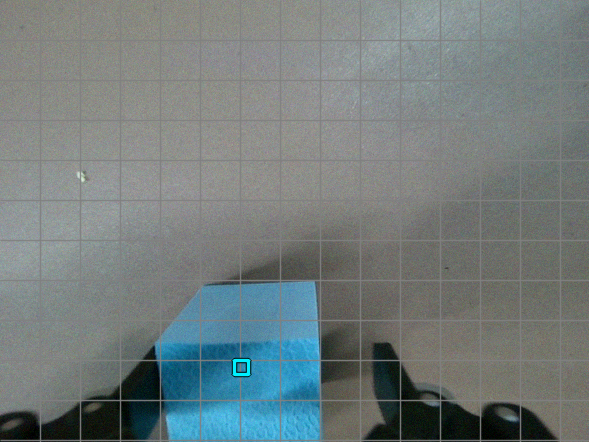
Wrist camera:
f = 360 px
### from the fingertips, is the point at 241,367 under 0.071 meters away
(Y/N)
Y

